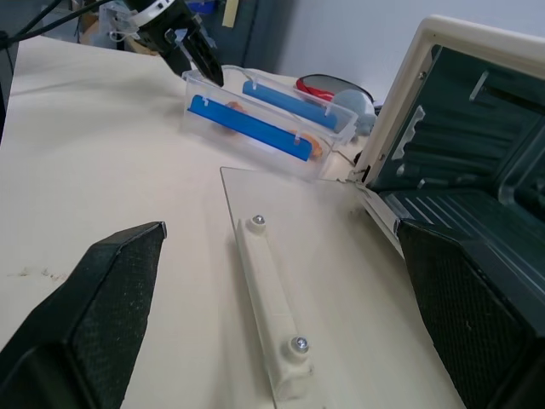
Say the depth of the cream bar handle.
Answer:
~185 mm
